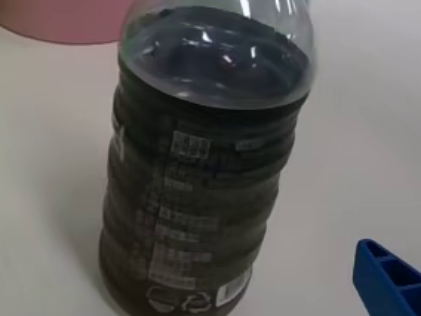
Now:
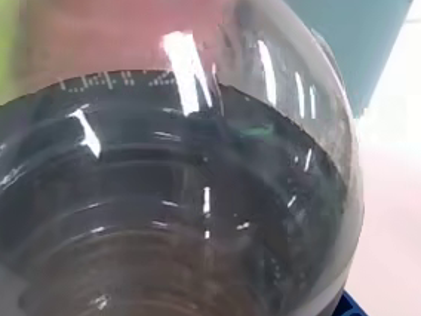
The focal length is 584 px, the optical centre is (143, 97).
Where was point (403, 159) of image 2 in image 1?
[339, 47]
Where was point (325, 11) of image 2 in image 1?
out of view
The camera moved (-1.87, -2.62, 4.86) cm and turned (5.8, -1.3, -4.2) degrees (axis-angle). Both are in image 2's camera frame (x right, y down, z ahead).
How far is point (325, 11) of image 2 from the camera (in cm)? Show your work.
Same point in image 1: out of view, so can't triangulate
Estimated depth ≈ 40.8 cm
